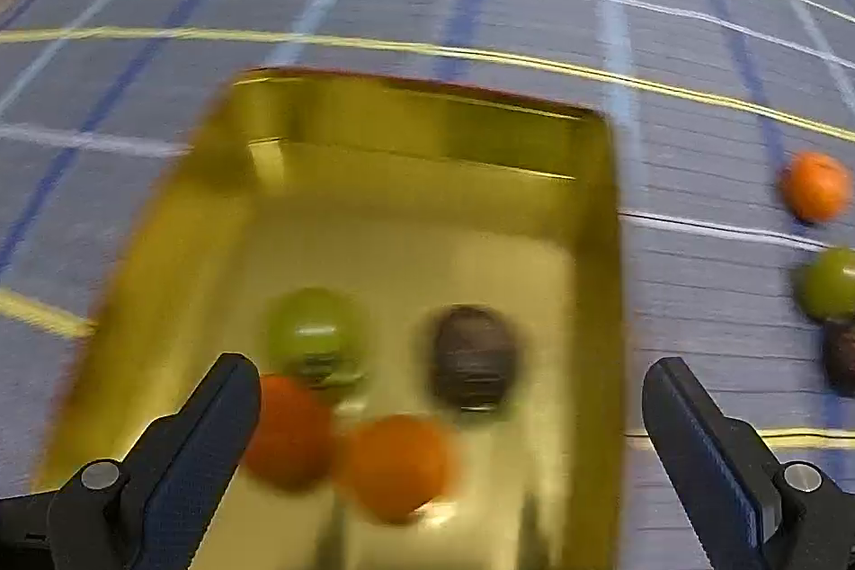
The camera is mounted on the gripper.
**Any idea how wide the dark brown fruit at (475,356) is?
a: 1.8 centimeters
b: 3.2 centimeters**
b

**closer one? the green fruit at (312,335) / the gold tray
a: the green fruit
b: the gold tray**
a

